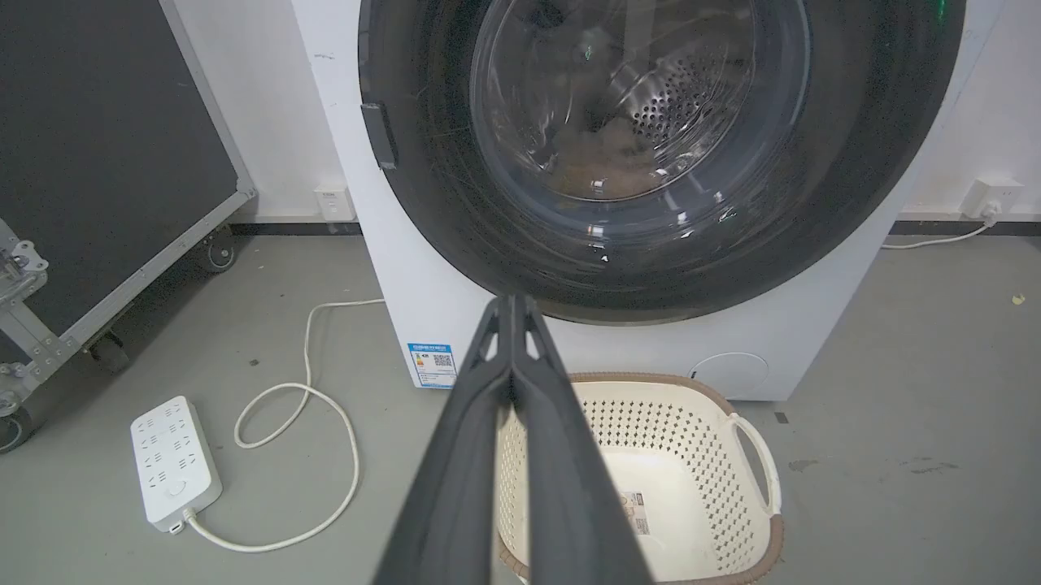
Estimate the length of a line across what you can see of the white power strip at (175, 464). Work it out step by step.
Real size ≈ 11.1 cm
Opposite edges: (139, 477), (210, 453)
Apparent size = √((210 - 139)² + (477 - 453)²) = 75 px
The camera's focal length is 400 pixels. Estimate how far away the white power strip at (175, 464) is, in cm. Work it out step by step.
Distance = focal length · real size / apparent size = 400 · 11.1 / 75 = 59.2 cm
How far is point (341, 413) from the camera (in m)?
0.689
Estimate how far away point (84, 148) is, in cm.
66.7
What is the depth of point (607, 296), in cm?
46.4
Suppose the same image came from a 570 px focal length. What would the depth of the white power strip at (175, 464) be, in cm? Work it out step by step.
Distance = focal length · real size / apparent size = 570 · 11.1 / 75 = 84.4 cm
